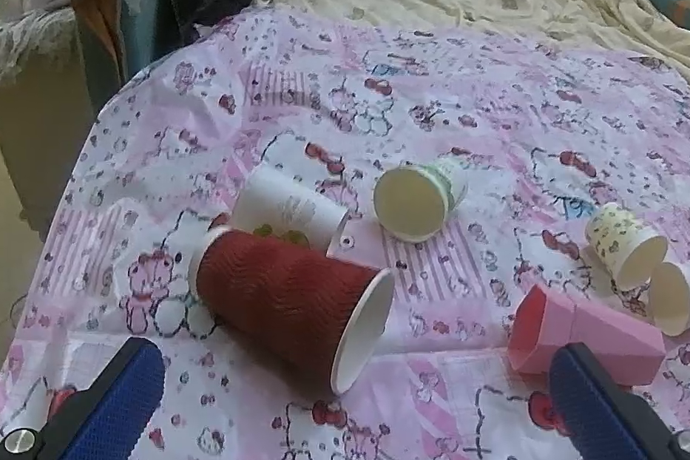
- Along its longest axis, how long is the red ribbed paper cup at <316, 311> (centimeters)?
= 14.1
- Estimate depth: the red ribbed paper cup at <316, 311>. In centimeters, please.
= 25.9
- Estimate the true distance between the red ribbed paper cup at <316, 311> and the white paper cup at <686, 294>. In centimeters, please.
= 31.5
